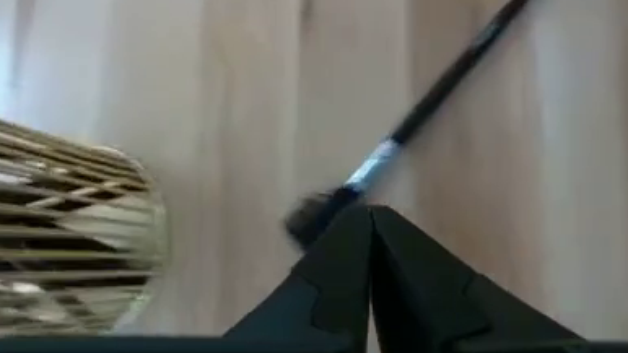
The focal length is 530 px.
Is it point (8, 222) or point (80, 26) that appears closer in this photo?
point (8, 222)

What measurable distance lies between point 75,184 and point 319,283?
0.131m

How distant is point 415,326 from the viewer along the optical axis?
0.074 meters

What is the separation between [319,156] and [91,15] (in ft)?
0.435

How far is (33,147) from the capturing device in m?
0.164

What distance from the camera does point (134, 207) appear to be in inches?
7.90

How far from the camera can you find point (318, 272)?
0.246ft

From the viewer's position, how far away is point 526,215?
17.7cm

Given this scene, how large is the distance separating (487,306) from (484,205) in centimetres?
12.2

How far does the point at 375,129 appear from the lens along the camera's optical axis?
0.197 m

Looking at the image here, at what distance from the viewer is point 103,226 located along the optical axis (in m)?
0.184

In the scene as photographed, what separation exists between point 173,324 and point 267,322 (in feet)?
0.509

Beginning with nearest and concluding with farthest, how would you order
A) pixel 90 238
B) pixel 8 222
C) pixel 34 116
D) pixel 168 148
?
pixel 8 222, pixel 90 238, pixel 168 148, pixel 34 116

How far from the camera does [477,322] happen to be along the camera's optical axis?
0.204 ft

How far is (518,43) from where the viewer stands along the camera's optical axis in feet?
0.618

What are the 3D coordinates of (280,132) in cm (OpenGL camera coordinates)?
(-1.3, 1.7, -20.7)

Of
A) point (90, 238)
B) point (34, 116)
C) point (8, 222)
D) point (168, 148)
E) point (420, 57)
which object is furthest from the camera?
point (34, 116)

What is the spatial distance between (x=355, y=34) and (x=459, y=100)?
4.9 cm

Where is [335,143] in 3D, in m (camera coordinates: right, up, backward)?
(0.008, 0.013, -0.200)

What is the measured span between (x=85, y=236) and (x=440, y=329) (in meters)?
0.141

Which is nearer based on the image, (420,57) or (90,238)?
(90,238)

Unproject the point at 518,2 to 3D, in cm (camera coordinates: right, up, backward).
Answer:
(7.6, 6.5, -19.0)
